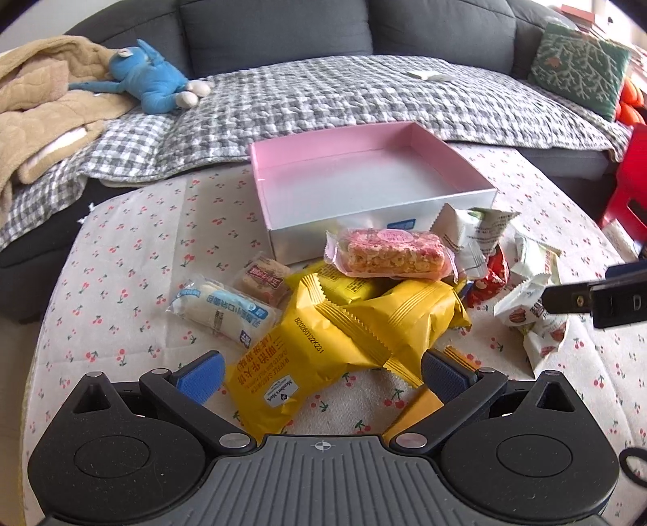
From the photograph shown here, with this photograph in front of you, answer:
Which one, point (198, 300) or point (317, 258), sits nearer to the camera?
point (198, 300)

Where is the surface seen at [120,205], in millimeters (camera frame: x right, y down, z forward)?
(-316, -116, 383)

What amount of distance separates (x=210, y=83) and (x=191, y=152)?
0.365 meters

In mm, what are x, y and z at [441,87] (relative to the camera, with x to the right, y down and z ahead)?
(222, -364, 456)

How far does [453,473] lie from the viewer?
4.7cm

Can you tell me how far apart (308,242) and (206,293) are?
10.2 centimetres

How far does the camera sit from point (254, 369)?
6.87 inches

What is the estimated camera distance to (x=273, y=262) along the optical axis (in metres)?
0.272

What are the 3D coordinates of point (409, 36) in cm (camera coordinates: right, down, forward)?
(27.2, -77.2, 69.6)

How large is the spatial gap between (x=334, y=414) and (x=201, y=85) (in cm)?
69.7

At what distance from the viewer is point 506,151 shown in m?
0.453

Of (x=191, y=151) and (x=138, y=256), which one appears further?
(x=191, y=151)

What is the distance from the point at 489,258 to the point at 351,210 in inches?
6.40

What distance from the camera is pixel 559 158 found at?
499 millimetres

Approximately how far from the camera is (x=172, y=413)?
0.232ft

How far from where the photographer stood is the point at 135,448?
0.166ft

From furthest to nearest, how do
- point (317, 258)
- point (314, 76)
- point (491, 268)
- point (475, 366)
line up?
point (314, 76) → point (317, 258) → point (491, 268) → point (475, 366)

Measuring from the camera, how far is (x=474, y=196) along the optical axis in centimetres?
28.4

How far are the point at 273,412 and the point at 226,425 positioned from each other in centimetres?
11.1

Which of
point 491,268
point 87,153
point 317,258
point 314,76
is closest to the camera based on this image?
point 491,268

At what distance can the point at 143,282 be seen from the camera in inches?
11.33

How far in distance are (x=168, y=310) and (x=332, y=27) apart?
89.4 centimetres

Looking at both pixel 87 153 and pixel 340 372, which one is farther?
pixel 87 153
